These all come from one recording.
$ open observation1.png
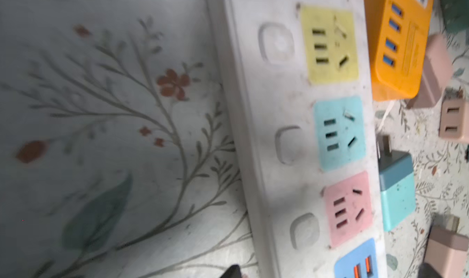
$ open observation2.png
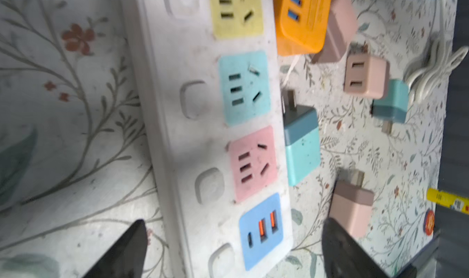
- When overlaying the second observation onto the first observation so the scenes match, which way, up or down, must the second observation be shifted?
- Down
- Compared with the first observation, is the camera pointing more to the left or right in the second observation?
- Right
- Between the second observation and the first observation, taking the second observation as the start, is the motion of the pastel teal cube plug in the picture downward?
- Yes
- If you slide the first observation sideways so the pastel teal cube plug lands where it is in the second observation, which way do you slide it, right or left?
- Left
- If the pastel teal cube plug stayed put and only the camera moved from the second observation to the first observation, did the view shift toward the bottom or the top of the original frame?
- The top
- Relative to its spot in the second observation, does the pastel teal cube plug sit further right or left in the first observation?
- Right
